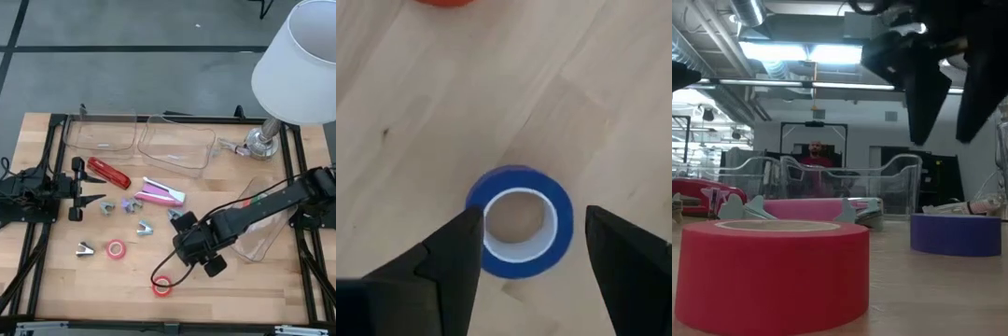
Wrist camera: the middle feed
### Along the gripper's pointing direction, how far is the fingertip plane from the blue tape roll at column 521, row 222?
6.9 cm.

